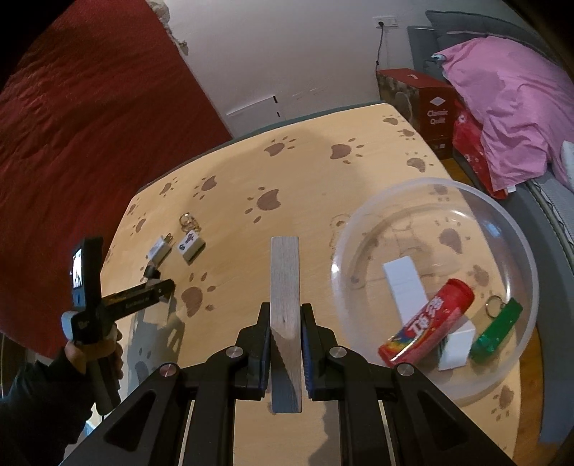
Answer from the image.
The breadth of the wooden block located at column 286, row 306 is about 1.4 centimetres.
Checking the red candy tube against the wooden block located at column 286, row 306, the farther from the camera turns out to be the red candy tube.
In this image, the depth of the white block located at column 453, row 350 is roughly 13.5 centimetres.
